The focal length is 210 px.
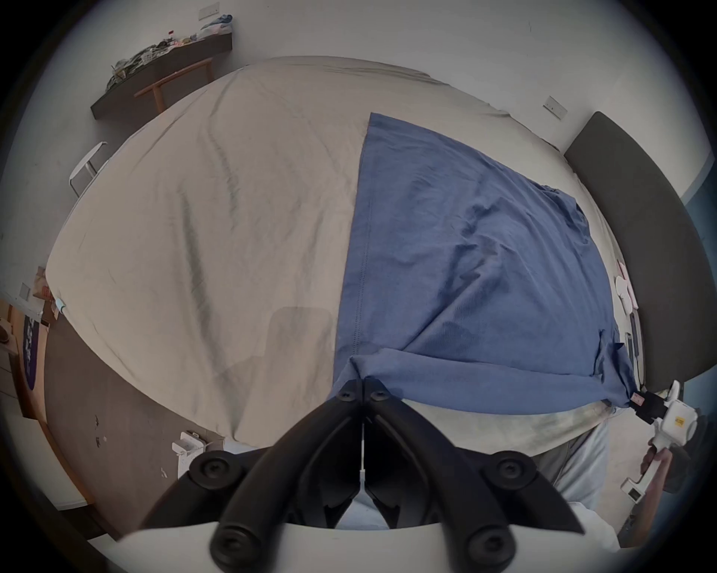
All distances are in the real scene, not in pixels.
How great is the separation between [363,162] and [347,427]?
1.038ft

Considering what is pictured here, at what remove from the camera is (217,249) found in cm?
19.5

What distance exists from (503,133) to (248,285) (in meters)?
0.919

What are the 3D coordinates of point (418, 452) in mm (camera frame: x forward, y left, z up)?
(52, -19, -52)

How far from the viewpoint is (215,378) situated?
0.150 metres

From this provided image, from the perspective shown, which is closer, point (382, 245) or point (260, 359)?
point (260, 359)

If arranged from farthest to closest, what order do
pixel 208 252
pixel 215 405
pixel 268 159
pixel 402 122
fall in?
pixel 402 122 → pixel 268 159 → pixel 208 252 → pixel 215 405

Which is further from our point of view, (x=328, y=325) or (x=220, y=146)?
(x=220, y=146)

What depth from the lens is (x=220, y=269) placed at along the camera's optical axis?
18.8 centimetres

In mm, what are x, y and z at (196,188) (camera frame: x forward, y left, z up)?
(220, 228, 138)

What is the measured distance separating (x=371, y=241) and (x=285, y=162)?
0.583 feet

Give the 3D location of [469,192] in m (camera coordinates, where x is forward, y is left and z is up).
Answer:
(0.296, -0.182, 0.156)

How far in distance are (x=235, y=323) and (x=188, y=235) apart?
0.132 m

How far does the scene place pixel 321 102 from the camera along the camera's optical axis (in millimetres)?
362

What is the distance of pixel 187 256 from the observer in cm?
18.6

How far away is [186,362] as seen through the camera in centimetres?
14.9

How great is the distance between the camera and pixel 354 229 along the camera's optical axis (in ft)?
0.752

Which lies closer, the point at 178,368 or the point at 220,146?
the point at 178,368

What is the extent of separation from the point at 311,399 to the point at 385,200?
23.5 cm

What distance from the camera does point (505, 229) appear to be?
10.63 inches

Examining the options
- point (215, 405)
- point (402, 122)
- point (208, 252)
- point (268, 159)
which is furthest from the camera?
point (402, 122)

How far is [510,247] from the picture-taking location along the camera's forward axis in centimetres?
24.9

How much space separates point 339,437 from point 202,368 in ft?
0.518
